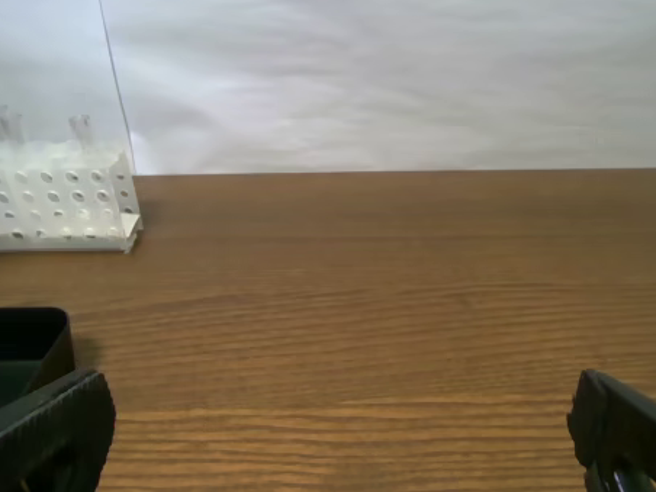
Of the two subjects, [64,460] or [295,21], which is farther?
[295,21]

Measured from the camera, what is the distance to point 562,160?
0.66 meters

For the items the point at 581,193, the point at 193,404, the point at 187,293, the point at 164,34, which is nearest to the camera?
the point at 193,404

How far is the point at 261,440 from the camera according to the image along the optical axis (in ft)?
0.94

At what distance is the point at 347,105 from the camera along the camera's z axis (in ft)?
1.96

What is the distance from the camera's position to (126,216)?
473 millimetres

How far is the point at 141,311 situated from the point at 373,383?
0.656 ft

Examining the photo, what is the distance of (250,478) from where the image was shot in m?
0.27

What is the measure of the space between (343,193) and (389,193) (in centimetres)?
5.7

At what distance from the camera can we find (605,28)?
565mm

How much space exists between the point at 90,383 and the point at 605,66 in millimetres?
684

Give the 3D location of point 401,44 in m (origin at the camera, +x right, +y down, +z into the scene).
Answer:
(0.087, -0.240, 0.565)

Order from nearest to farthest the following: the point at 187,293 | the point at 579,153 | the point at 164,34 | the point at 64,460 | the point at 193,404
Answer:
the point at 64,460 < the point at 193,404 < the point at 187,293 < the point at 164,34 < the point at 579,153

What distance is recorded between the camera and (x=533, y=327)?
0.38m

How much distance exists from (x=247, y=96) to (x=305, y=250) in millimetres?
231

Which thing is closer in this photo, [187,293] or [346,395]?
[346,395]

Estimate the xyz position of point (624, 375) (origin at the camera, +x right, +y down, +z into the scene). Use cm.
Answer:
(21.2, 9.2, 33.1)

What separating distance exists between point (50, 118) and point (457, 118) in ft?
1.67

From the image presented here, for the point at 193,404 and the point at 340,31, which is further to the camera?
the point at 340,31

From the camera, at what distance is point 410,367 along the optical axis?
1.108 feet

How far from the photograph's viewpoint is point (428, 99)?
60.1 centimetres

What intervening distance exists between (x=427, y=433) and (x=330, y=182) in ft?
1.26

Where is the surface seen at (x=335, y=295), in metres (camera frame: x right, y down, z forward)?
(0.007, 0.043, 0.411)
